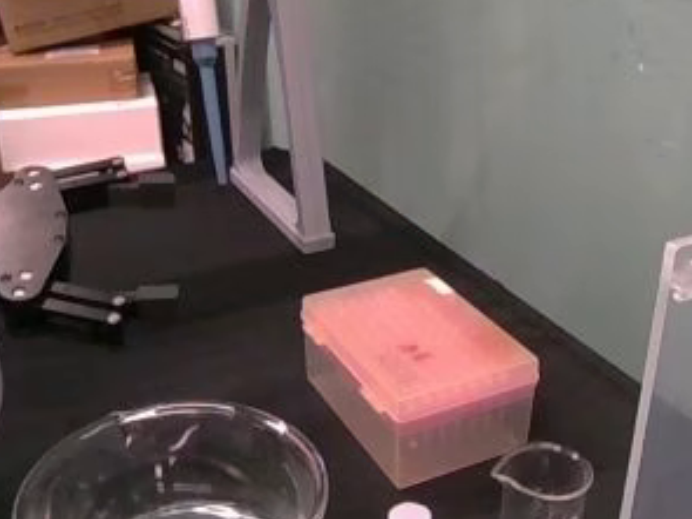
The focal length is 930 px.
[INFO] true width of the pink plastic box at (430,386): 0.11 metres
